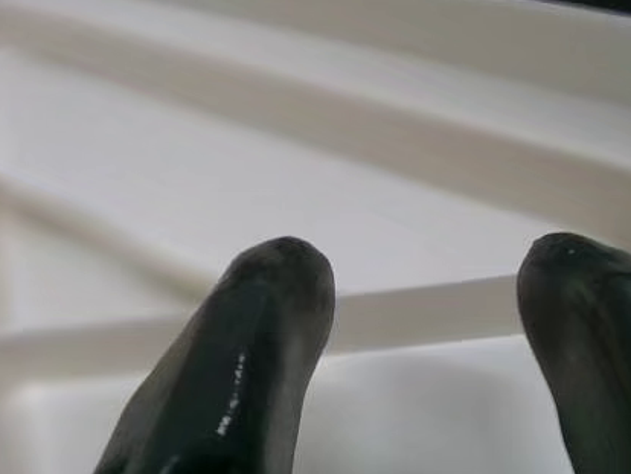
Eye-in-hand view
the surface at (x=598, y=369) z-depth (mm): 67
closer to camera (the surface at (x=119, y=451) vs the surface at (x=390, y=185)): surface at (x=119, y=451)
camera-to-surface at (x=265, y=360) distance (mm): 67
